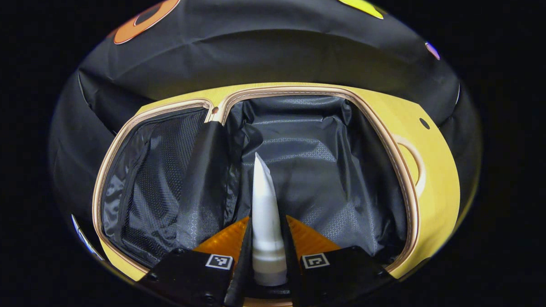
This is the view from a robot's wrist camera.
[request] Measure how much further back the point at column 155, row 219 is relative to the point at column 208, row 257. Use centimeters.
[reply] About 5.0 cm.
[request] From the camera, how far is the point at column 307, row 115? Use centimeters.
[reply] Looks like 23.0 cm.
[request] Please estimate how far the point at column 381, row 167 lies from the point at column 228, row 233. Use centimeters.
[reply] Around 17.6 cm, point to point.
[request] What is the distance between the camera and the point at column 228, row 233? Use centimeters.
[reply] The camera is 9.6 cm from the point at column 228, row 233.
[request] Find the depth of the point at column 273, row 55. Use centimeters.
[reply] That's 24.3 cm.
